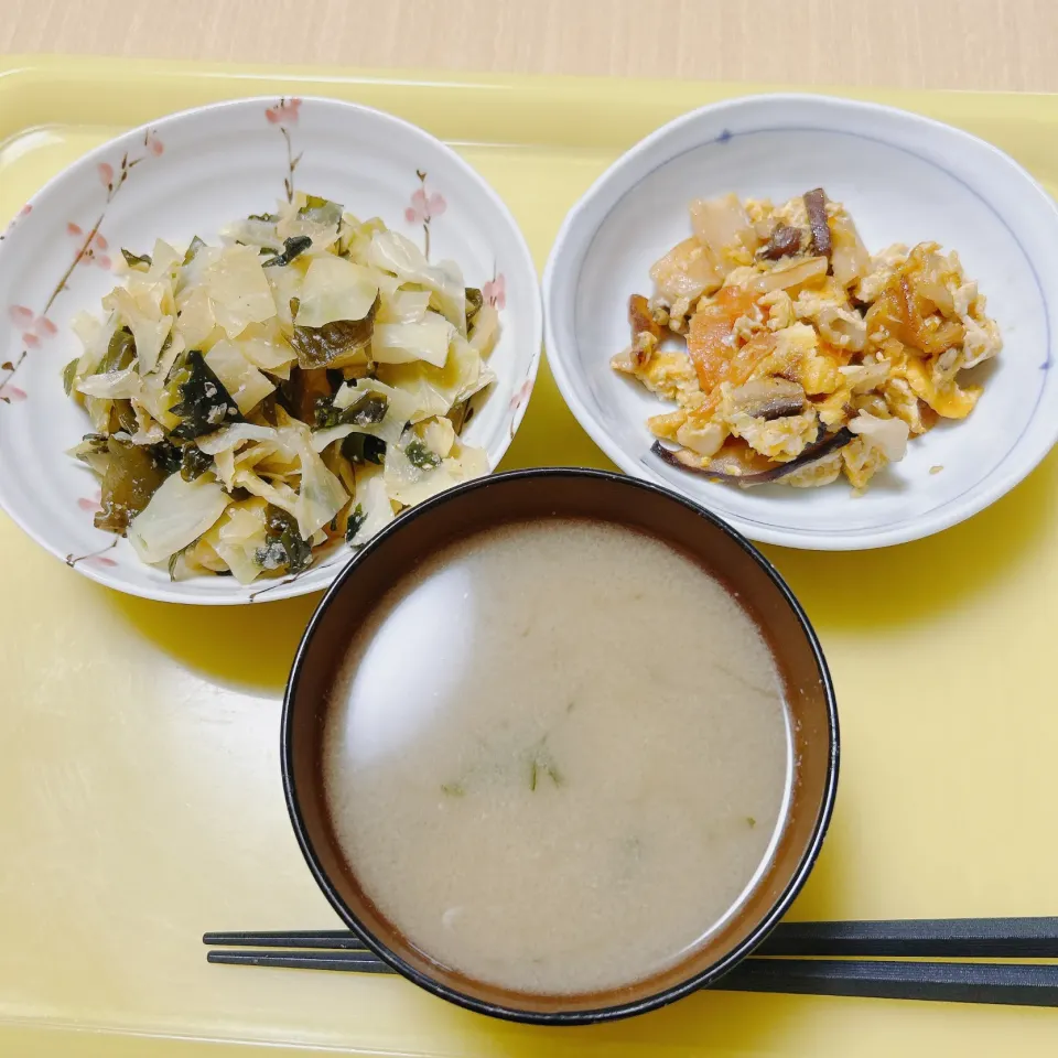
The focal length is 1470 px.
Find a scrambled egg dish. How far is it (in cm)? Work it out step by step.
Pixel: (800, 344)
Edges: (615, 357), (999, 344)
Size in pixels = sqrt((999 - 615)^2 + (357 - 344)^2) = 384 px
Physical size ≈ 9.3 cm
Depth = focal length * physical size / size in pixels = 1470 * 9.3 / 384 = 35.6 cm
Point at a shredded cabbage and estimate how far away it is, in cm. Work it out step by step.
Pixel: (281, 388)
Edges: (73, 454), (496, 315)
Size in pixels = sqrt((496 - 73)^2 + (454 - 315)^2) = 445 px
Physical size ≈ 10.3 cm
Depth = focal length * physical size / size in pixels = 1470 * 10.3 / 445 = 34.0 cm
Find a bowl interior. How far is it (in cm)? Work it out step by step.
Pixel: (535, 506)
Edges: (301, 647), (834, 784)
Size in pixels = sqrt((834 - 301)^2 + (784 - 647)^2) = 550 px
Physical size ≈ 11.4 cm
Depth = focal length * physical size / size in pixels = 1470 * 11.4 / 550 = 30.5 cm
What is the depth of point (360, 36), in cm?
43.4
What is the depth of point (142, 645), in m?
0.36
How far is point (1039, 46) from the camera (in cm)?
42.5
